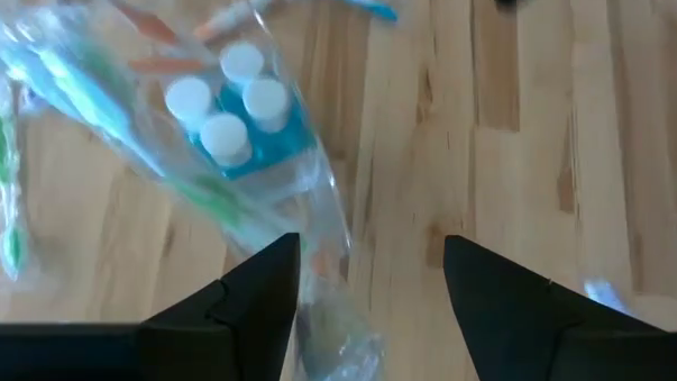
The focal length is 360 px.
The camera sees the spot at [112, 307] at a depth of 244 millimetres.
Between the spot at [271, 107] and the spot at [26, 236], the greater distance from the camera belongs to the spot at [26, 236].
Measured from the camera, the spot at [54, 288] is 244 millimetres away.
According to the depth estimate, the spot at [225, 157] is 180 millimetres from the camera.
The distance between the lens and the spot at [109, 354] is 35 millimetres.
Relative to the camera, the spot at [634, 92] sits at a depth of 317 millimetres.
